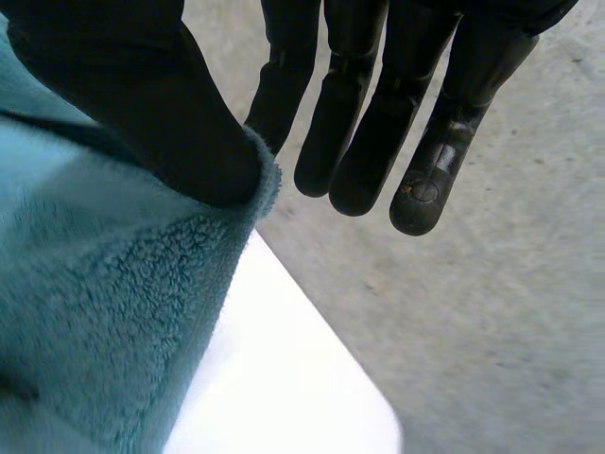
* **distance from the surface at 561,239 to the surface at 544,156:** 5 inches
* **estimated depth of the surface at 577,80:** 21 inches
* **line length the surface at 577,80 to the surface at 186,434:** 26 inches
* **how much farther the surface at 581,318 is than the surface at 186,434:** 9 inches
